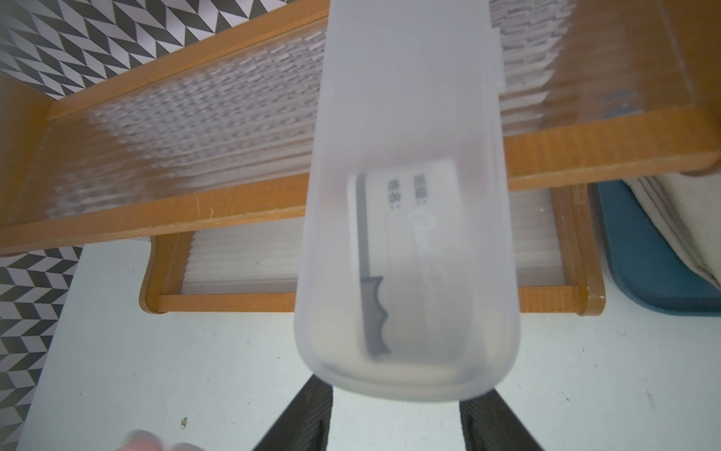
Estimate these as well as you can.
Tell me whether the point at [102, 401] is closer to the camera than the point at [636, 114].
no
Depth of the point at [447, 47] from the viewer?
I'd estimate 0.096 m.
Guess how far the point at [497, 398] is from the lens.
I'd estimate 0.073 m.
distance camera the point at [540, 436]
Looks like 0.193 m.
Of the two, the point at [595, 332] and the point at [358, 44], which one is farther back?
I think the point at [595, 332].
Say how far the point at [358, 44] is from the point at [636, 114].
Approximately 0.108 m.
